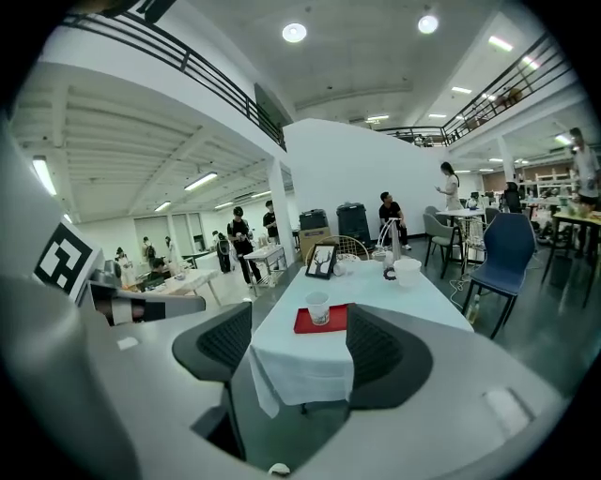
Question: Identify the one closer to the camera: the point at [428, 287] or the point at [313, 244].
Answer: the point at [428, 287]

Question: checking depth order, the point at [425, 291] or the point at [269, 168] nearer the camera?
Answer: the point at [425, 291]

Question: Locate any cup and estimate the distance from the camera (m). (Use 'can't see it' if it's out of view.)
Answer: [319, 308], 0.4 m

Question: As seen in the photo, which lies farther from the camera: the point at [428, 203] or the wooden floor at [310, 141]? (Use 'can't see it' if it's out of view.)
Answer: can't see it

